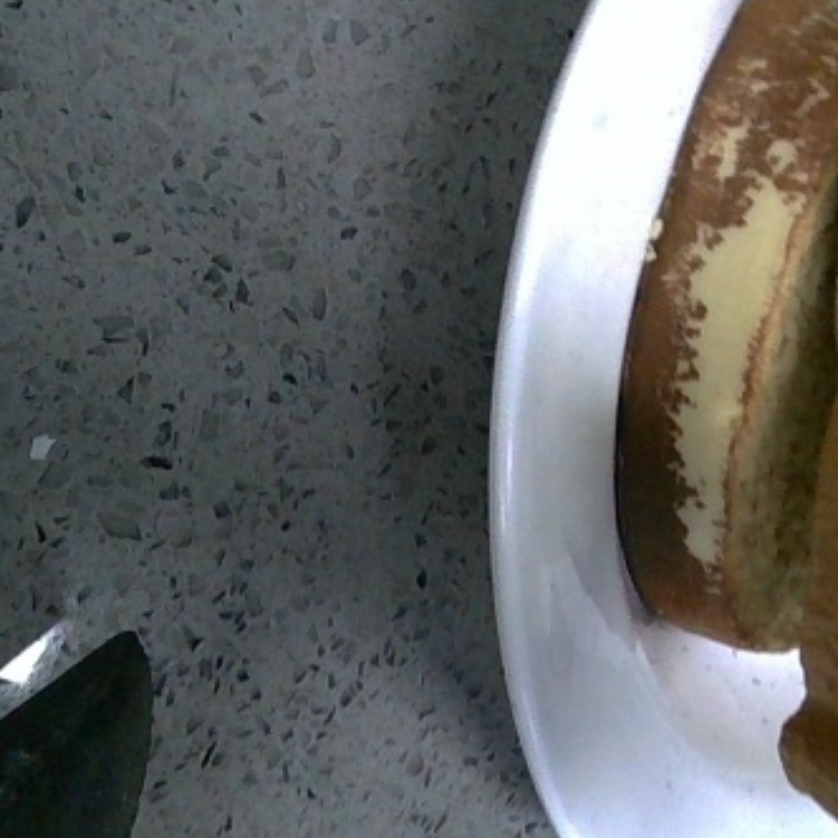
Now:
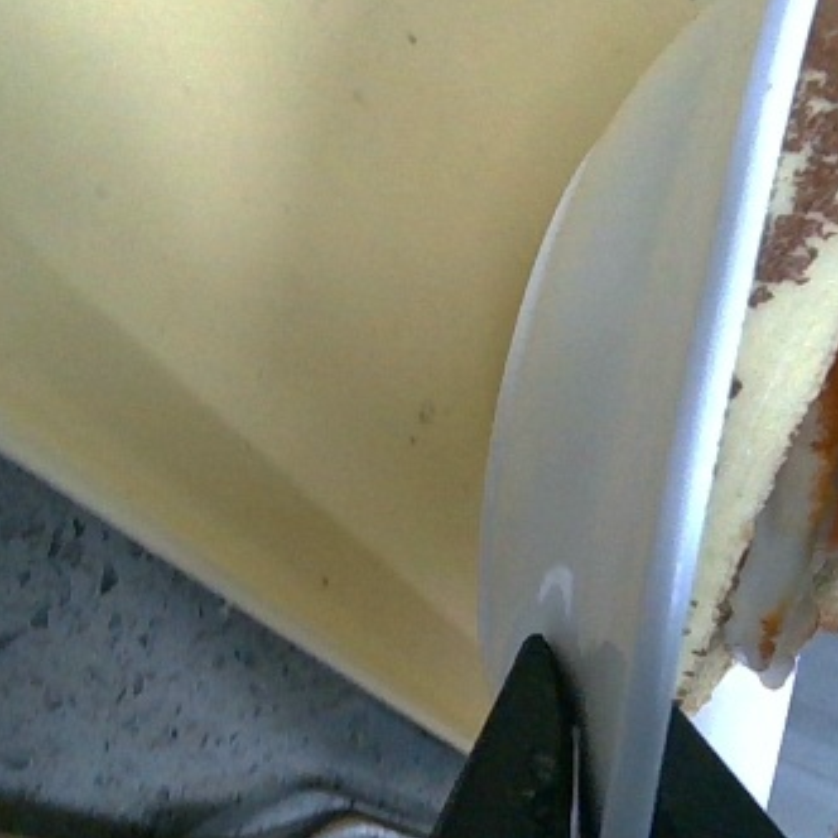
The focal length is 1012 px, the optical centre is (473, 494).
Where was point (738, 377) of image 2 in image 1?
out of view
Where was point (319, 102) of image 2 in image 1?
out of view
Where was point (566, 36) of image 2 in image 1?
out of view
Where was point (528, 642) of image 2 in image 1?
on the gripper
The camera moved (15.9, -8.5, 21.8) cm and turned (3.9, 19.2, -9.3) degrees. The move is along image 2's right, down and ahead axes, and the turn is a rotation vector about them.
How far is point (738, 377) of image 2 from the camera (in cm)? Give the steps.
In image 1: out of view, so can't triangulate
Depth by eye ≈ 9.8 cm
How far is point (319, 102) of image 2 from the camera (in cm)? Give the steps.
In image 1: out of view, so can't triangulate
Depth by eye ≈ 13.4 cm
